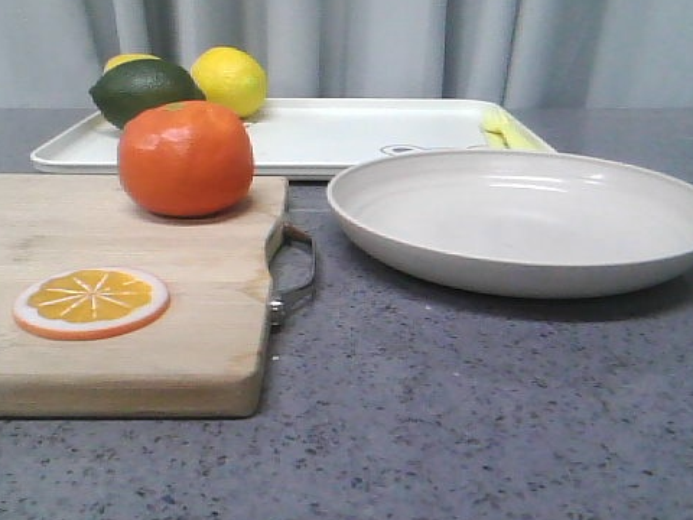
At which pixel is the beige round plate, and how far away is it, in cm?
(614, 220), 40.6 cm
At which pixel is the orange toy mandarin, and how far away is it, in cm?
(179, 158), 34.3 cm
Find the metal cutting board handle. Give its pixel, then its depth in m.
(283, 233), 0.378 m
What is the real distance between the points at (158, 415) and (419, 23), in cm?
60.4
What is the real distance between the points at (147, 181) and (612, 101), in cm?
64.2
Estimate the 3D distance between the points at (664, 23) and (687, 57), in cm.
4.3
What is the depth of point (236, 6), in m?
0.80
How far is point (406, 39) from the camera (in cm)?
73.2
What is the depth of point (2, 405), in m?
0.23
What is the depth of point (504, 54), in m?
0.74
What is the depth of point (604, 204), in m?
0.42
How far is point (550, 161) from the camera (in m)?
0.45
